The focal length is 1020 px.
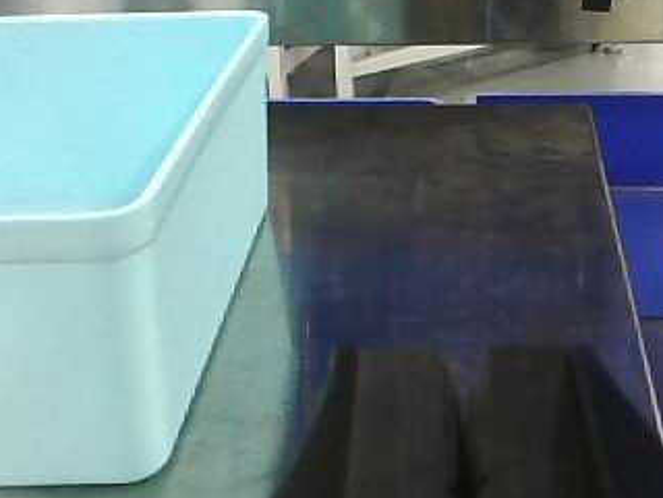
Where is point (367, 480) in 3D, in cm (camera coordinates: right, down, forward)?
(0.3, 2.0, 9.3)

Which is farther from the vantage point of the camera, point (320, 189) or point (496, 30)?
point (496, 30)

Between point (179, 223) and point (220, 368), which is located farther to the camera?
point (220, 368)

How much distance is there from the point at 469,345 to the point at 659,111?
3.375ft

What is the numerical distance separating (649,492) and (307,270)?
39.4cm

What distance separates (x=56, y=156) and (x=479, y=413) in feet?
1.564

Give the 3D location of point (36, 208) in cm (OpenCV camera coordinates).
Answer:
(-15.2, -2.2, 56.0)

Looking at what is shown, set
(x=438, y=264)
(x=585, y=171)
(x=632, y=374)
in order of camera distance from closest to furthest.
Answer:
(x=632, y=374) → (x=438, y=264) → (x=585, y=171)

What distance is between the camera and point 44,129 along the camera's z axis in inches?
21.35

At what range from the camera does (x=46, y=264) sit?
0.316 metres

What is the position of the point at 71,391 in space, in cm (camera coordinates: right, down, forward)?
(-8.0, 4.3, 33.9)

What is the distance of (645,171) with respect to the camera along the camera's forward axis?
137.4 centimetres

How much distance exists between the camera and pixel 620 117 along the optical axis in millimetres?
1351

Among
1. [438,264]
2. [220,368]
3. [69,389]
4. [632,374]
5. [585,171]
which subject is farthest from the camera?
[585,171]

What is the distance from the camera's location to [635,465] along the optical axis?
0.295ft

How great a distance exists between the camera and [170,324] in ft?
1.155

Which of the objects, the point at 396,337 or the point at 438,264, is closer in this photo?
the point at 396,337

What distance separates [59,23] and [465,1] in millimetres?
245

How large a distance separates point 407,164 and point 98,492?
282mm

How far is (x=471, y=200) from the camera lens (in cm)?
53.2

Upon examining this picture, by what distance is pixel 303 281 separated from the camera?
1.543ft

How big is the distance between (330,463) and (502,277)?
1.209 feet

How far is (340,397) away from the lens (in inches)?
4.21
